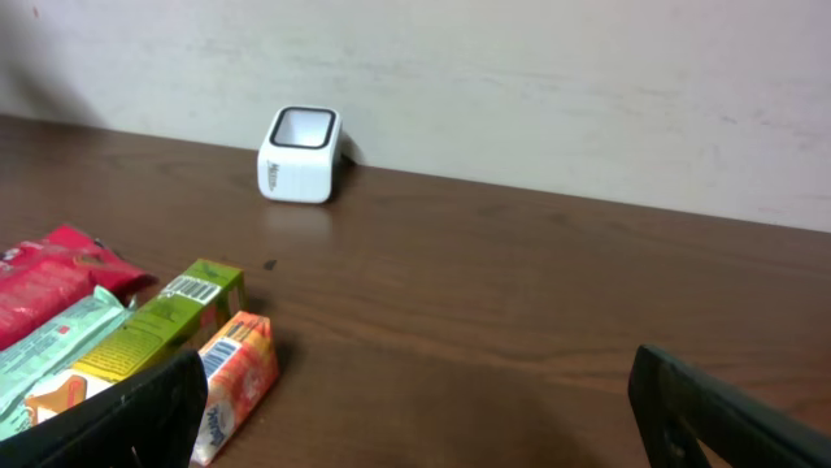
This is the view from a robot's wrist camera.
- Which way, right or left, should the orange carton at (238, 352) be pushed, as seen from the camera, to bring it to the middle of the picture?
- right
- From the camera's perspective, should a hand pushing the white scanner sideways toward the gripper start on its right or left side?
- left
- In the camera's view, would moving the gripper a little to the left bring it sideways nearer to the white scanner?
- yes
